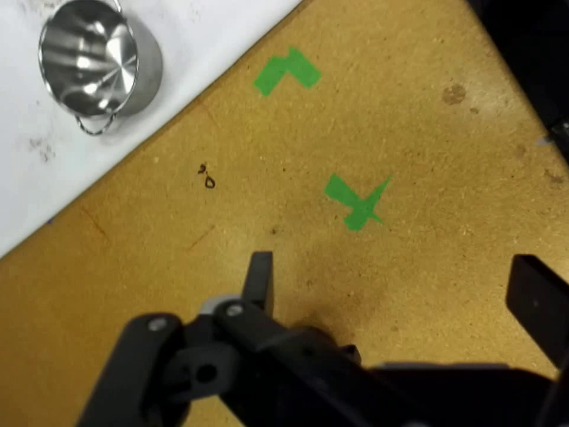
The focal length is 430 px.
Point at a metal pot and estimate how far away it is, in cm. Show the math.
Position in the image: (100, 54)
Edges: (55, 99), (140, 22)
Apparent span = √((140 - 55)² + (99 - 22)²) = 115 px
True span ≈ 12.5 cm
Depth = focal length × true span / apparent span = 430 × 12.5 / 115 = 46.7 cm
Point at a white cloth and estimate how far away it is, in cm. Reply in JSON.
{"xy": [18, 161], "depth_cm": 56.8}
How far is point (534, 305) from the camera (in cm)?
14.3
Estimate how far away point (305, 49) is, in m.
0.45
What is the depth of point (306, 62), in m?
0.46
